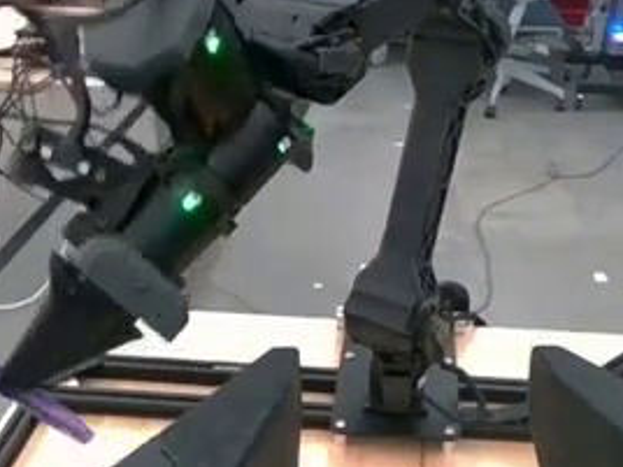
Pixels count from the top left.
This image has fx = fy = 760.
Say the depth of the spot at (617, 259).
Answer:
about 262.9cm
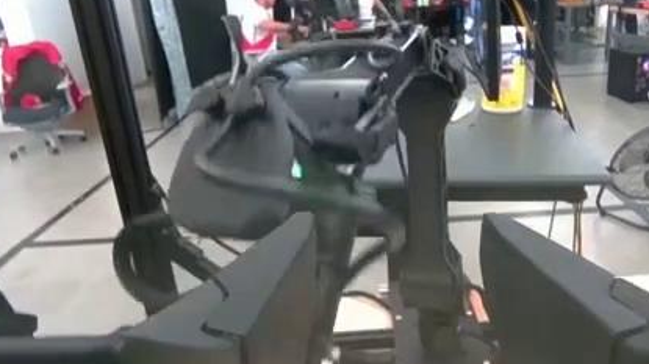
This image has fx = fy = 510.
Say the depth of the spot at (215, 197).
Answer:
about 24.8cm
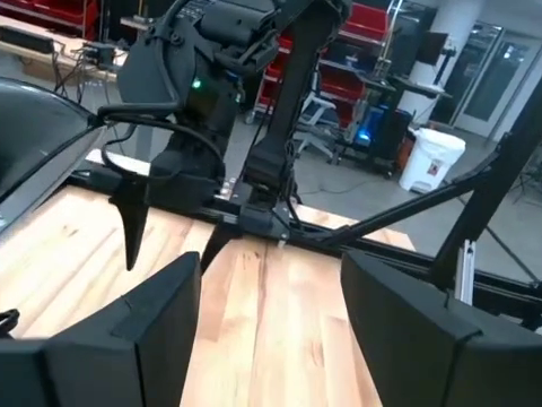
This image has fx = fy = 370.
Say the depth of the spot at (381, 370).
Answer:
about 8.6cm
